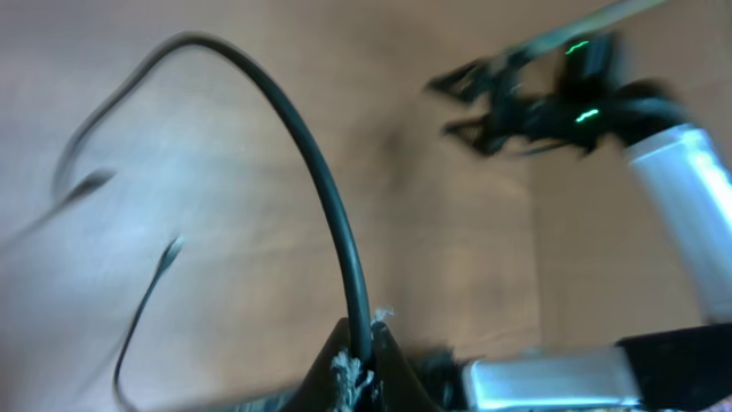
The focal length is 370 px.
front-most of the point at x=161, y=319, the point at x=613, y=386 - the point at x=613, y=386
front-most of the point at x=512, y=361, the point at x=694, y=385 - the point at x=694, y=385
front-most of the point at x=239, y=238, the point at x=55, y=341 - the point at x=55, y=341
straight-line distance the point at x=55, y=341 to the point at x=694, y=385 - 576 millimeters
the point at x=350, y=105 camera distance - 628 millimeters
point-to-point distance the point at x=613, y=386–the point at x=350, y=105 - 514 millimeters
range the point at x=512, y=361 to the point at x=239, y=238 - 371 millimeters
